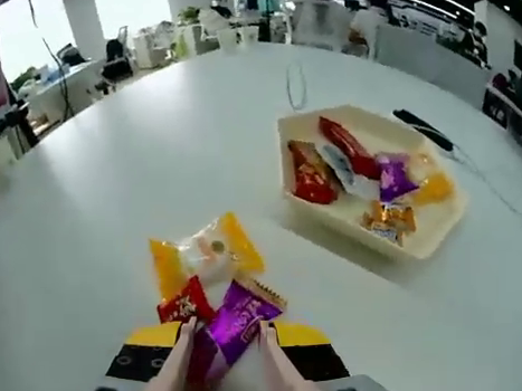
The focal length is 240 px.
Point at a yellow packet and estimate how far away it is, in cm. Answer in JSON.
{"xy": [219, 251], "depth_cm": 16.0}
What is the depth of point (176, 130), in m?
0.315
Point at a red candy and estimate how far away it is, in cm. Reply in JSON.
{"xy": [363, 164], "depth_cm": 20.3}
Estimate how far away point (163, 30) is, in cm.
303.3
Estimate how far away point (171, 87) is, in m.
0.456
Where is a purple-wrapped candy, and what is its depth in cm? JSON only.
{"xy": [225, 339], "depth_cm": 12.4}
